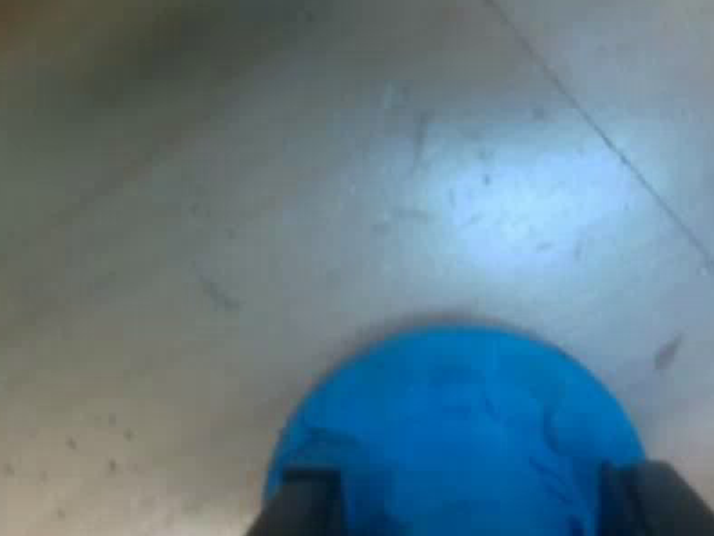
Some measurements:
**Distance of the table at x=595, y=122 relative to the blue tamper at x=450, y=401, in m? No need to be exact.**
0.04 m.

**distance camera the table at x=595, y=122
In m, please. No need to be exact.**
0.14 m.

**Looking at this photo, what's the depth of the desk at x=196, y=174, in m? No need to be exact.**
0.14 m.

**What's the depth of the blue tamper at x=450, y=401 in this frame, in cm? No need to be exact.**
12 cm.

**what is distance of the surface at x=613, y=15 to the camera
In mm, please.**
139 mm.

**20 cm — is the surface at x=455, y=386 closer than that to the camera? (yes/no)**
Yes.

